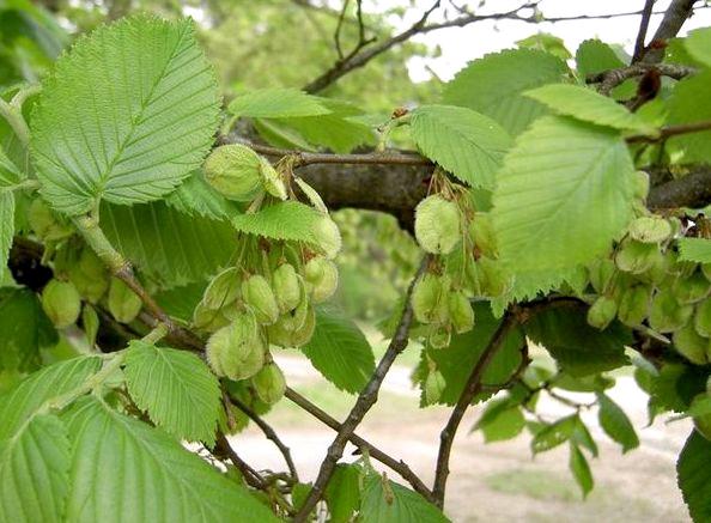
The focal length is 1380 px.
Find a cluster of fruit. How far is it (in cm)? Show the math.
Pixel: (262, 279)
Edge pixels: (260, 399), (265, 159)
Size in pixels = √((265 − 260)² + (399 − 159)²) = 240 px
True size ≈ 6.6 cm
Distance = focal length × true size ÷ size in pixels = 1380 × 6.6 ÷ 240 = 38.0 cm
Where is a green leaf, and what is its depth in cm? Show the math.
Pixel: (125, 115)
Edge pixels: (50, 201), (192, 24)
Size in pixels = √((192 − 50)² + (201 − 24)²) = 227 px
True size ≈ 6.5 cm
Distance = focal length × true size ÷ size in pixels = 1380 × 6.5 ÷ 227 = 39.5 cm
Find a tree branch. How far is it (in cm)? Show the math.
Pixel: (363, 402)
Edge pixels: (301, 522), (427, 256)
Size in pixels = √((427 − 301)² + (522 − 256)²) = 294 px
True size ≈ 9.0 cm
Distance = focal length × true size ÷ size in pixels = 1380 × 9.0 ÷ 294 = 42.2 cm
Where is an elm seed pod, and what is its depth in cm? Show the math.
Pixel: (437, 224)
Edge pixels: (435, 194), (441, 253)
Size in pixels = √((441 − 435)² + (253 − 194)²) = 59 px
True size ≈ 1.6 cm
Distance = focal length × true size ÷ size in pixels = 1380 × 1.6 ÷ 59 = 37.4 cm
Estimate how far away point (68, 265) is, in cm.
46.2
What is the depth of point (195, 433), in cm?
37.3
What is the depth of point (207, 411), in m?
0.377
